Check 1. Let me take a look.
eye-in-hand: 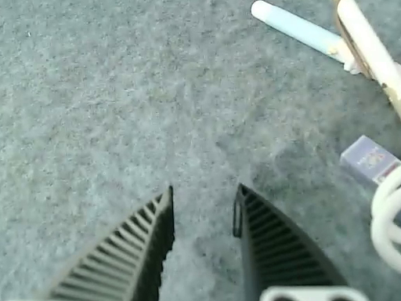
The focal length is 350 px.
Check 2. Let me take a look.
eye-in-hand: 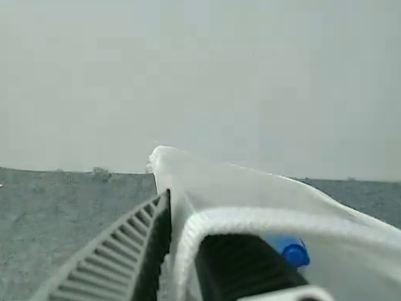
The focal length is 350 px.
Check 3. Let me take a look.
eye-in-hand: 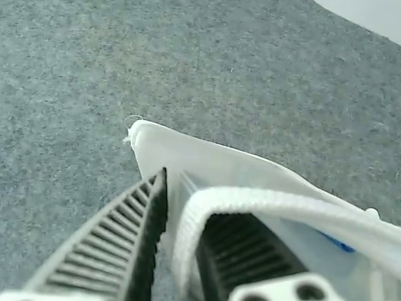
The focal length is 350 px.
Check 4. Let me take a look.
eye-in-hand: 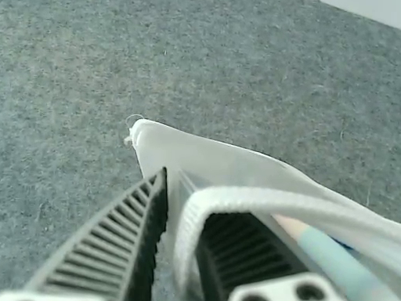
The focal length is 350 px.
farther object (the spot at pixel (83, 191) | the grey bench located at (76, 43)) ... the grey bench located at (76, 43)
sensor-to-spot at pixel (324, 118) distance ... 31.9 centimetres
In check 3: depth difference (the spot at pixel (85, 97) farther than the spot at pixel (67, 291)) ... 22.6 centimetres
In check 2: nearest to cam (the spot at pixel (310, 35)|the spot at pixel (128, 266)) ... the spot at pixel (128, 266)
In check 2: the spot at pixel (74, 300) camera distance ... 8.1 centimetres
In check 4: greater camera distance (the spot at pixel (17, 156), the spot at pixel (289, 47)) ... the spot at pixel (289, 47)
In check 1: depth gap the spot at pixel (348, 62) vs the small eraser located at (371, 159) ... 2.9 centimetres
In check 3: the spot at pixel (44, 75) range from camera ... 31.5 centimetres
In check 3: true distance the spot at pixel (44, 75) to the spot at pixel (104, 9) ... 9.4 centimetres
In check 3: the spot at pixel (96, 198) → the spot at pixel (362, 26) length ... 33.0 centimetres
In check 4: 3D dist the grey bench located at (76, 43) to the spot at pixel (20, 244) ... 17.8 centimetres
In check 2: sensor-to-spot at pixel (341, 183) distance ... 61.4 centimetres
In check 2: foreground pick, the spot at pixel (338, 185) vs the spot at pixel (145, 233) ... the spot at pixel (145, 233)
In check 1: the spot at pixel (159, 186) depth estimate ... 19.5 centimetres
